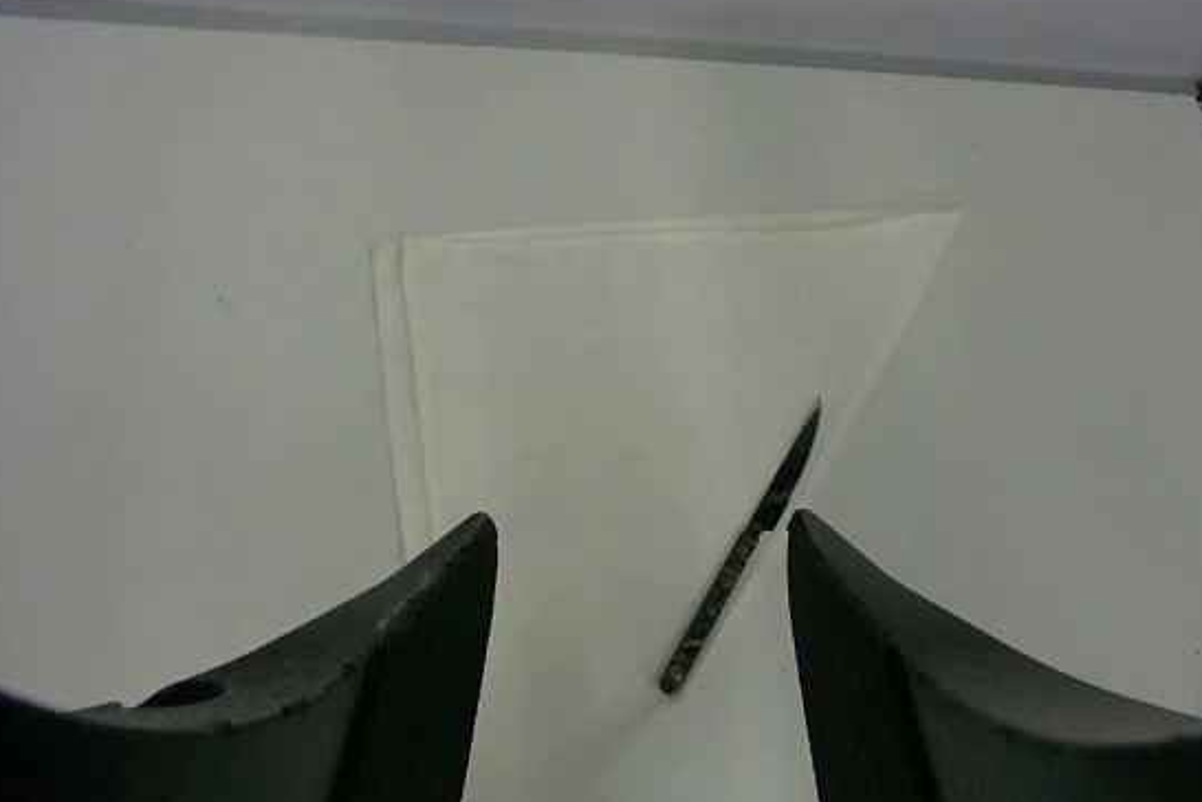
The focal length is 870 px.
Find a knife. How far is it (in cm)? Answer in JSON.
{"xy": [703, 629], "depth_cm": 54.7}
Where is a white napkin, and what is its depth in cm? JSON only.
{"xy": [597, 386], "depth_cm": 58.6}
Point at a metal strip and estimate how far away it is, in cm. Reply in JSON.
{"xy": [421, 29], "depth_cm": 65.0}
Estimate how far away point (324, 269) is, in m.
0.57
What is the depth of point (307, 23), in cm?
62.9
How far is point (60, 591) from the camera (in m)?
0.47
